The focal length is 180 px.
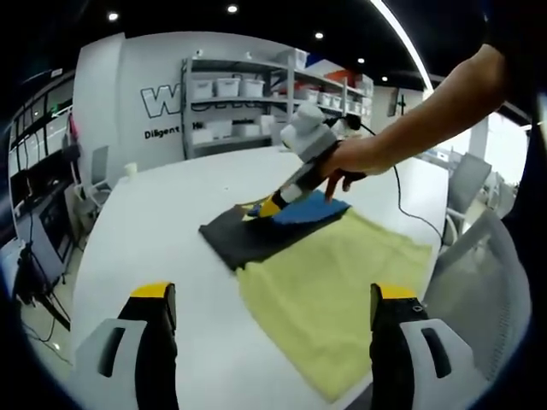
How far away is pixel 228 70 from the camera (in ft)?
7.05

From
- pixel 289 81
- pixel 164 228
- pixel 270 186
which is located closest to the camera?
pixel 164 228

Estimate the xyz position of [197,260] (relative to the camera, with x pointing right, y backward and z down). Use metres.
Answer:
(-0.142, -0.289, 0.100)

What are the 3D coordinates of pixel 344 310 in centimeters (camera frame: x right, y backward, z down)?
(9.4, -20.7, 14.6)

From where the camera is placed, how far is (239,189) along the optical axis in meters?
0.58

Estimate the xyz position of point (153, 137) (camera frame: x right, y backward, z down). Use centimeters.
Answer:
(-173.2, -198.6, -94.4)

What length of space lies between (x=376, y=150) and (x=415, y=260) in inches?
9.48

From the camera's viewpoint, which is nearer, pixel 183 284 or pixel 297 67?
pixel 183 284

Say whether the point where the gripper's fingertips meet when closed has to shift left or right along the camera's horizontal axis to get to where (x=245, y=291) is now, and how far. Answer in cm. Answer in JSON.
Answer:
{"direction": "left", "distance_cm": 4.2}

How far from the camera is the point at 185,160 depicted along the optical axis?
2395mm

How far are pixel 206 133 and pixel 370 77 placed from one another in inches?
210.43

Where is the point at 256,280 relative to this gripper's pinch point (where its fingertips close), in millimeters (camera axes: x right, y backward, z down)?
(-27, -121, 60)

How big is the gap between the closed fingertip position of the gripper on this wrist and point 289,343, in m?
0.12

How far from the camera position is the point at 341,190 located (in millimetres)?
585

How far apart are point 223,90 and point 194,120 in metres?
0.74

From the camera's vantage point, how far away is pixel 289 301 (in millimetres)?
226

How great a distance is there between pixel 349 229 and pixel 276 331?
0.887ft

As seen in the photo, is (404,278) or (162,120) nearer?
(404,278)

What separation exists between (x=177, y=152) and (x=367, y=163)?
8.798 ft

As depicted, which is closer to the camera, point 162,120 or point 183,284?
point 183,284

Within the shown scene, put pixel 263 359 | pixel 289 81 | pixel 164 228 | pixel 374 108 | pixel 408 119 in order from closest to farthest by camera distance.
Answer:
pixel 263 359 < pixel 408 119 < pixel 164 228 < pixel 289 81 < pixel 374 108

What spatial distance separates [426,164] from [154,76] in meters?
3.45

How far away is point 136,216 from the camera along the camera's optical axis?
405 millimetres

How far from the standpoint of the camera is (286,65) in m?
2.26

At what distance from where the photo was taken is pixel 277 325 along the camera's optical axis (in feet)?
0.63

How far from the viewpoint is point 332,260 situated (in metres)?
0.30

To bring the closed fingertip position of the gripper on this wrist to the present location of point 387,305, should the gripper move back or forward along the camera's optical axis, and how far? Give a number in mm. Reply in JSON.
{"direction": "back", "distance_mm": 50}
